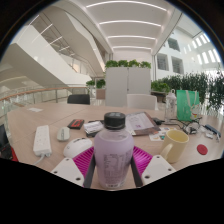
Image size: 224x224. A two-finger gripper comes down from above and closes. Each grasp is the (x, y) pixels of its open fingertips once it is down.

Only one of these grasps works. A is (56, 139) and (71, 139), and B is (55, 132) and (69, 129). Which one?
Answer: A

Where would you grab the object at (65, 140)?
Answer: [[56, 136], [72, 135]]

